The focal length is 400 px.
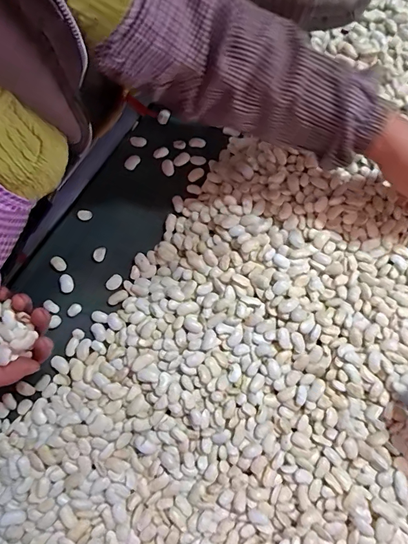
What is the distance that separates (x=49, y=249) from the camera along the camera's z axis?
0.442 meters

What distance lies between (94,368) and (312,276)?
0.838 ft

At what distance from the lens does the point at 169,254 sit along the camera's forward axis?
0.441 meters

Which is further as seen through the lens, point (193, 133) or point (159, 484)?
point (193, 133)

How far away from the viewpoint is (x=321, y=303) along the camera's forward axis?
1.403ft

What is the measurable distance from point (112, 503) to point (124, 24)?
0.413m

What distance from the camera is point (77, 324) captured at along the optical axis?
433mm

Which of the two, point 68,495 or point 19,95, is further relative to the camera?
point 68,495

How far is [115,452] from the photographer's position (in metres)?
0.398

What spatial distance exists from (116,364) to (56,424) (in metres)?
0.083

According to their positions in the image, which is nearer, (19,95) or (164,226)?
(19,95)

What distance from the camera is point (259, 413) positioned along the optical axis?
0.405 m

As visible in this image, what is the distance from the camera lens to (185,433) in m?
0.402

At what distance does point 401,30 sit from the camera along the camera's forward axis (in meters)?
0.502

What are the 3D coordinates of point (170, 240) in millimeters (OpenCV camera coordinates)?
(-38, -35, 448)

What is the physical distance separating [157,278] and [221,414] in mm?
159

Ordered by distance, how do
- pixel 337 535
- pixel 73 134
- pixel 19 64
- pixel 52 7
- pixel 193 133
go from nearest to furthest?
pixel 52 7, pixel 19 64, pixel 73 134, pixel 337 535, pixel 193 133

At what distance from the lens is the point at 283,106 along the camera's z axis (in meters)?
0.336

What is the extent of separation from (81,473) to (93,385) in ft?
0.275

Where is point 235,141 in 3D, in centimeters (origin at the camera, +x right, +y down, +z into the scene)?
(3.8, -15.7, 47.4)

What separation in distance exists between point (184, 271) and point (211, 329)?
7.0 centimetres

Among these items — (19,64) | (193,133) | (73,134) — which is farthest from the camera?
(193,133)

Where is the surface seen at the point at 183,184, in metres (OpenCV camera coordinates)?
(-0.025, -0.103, 0.465)
